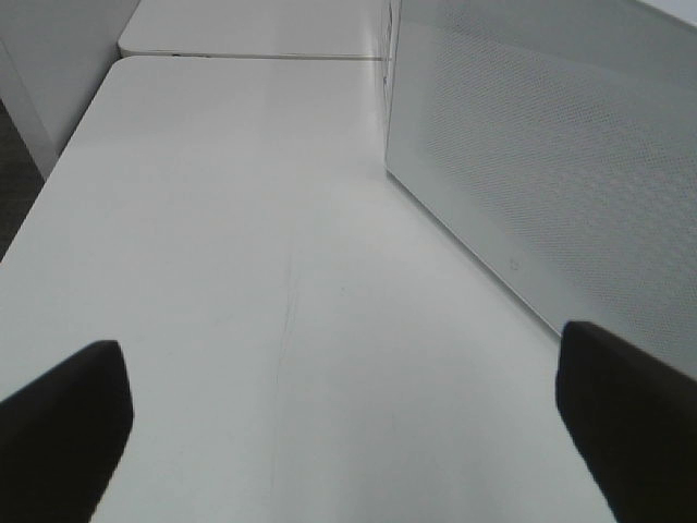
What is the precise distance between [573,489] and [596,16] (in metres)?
0.285

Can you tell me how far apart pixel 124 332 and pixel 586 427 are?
382 millimetres

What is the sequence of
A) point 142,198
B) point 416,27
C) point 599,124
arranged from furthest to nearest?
point 142,198 → point 416,27 → point 599,124

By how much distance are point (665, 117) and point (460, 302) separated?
214 mm

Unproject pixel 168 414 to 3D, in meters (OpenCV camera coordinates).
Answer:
(-0.124, 0.123, 0.377)

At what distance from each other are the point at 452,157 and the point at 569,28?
152 mm

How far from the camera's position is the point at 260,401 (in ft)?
1.259

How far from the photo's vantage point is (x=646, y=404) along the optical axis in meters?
0.091

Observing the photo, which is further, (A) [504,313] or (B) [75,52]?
(B) [75,52]

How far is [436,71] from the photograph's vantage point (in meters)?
0.420

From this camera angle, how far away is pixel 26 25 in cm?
51.0

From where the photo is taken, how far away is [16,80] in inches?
19.90

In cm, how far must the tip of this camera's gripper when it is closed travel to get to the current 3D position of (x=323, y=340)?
30.1

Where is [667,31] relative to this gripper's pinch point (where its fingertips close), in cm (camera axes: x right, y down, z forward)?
(15.5, -13.1, 14.1)

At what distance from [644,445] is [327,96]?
595 mm

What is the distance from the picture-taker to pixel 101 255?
0.474 m

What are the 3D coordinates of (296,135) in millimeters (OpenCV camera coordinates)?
(-55, -113, 594)

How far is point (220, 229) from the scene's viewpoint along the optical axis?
1.629 feet

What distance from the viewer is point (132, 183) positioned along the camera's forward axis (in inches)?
21.17

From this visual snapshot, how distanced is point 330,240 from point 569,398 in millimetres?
378

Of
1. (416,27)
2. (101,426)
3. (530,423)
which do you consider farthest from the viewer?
(416,27)

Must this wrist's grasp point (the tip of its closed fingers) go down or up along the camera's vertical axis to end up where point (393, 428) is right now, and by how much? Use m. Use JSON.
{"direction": "down", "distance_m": 0.100}

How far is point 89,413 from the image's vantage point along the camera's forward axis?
0.340 ft

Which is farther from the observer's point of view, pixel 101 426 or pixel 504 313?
pixel 504 313

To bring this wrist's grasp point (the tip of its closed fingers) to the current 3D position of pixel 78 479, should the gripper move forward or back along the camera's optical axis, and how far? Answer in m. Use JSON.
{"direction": "back", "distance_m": 0.021}

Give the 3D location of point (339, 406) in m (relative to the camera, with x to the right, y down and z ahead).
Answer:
(-0.005, 0.120, 0.381)

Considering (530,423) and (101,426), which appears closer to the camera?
(101,426)
